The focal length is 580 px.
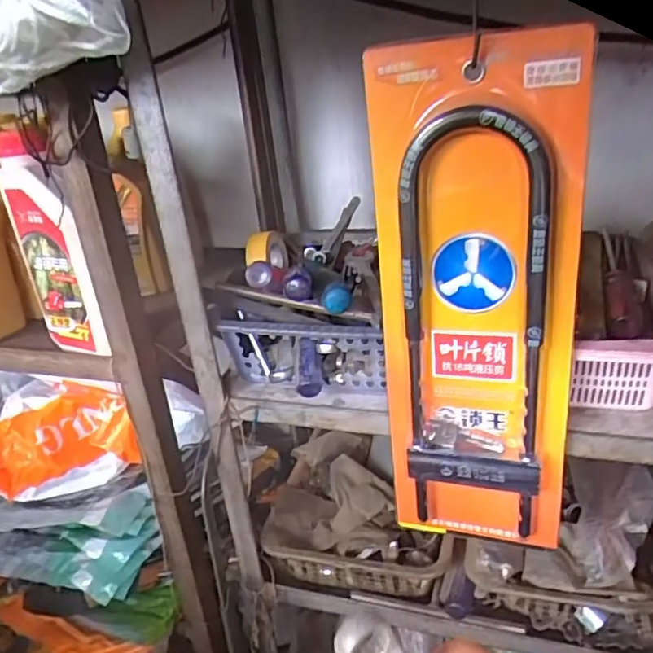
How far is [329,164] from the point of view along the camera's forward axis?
86.7 cm

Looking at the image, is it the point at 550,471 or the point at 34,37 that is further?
the point at 550,471

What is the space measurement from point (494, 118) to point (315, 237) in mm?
438

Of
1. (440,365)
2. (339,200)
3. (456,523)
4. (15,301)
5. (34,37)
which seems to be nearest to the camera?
(34,37)

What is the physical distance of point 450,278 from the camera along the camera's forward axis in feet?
1.458

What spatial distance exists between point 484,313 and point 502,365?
45 millimetres

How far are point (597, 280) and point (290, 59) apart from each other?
19.98 inches

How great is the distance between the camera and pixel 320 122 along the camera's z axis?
794 mm

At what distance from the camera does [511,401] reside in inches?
18.67

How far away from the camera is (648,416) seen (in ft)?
1.623

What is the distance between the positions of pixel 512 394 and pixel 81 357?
0.428 metres

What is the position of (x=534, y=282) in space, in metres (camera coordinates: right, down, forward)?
(0.147, -0.031, 0.413)

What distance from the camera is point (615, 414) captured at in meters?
0.501

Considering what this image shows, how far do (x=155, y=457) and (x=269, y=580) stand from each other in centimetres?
20.8

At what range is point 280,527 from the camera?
686 mm

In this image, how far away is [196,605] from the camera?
0.715 m

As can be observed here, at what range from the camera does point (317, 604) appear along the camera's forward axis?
2.199 ft

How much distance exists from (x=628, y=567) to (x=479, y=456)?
237 millimetres

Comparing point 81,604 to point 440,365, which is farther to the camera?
point 81,604

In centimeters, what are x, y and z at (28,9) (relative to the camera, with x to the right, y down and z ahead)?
(-18.1, -19.2, 35.3)

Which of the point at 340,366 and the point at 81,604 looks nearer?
the point at 340,366

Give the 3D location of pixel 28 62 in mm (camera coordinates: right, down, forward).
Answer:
(-201, -178, 393)

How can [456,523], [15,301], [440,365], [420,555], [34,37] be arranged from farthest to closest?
[15,301], [420,555], [456,523], [440,365], [34,37]
